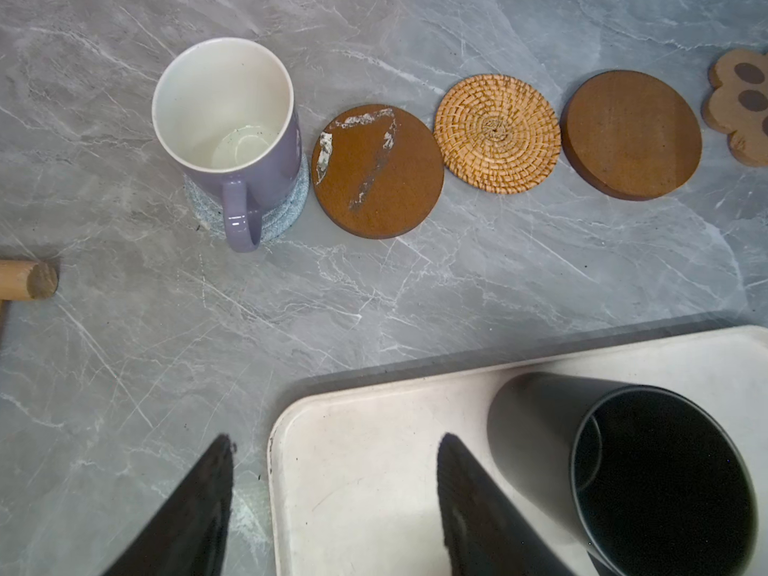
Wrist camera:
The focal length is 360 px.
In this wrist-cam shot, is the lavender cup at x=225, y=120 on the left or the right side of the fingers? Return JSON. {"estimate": "left"}
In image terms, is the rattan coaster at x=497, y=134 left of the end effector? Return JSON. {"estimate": false}
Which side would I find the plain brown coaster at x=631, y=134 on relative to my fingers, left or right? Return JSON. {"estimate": "right"}
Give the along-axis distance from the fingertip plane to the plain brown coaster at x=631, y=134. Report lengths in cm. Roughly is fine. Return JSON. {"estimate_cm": 25}
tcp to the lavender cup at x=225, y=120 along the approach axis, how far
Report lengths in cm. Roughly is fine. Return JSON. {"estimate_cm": 24}
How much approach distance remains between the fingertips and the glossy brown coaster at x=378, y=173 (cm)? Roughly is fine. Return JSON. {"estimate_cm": 23}
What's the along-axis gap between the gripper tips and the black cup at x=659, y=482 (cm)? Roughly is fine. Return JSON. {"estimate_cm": 6}
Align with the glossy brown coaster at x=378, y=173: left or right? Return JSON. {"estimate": "right"}
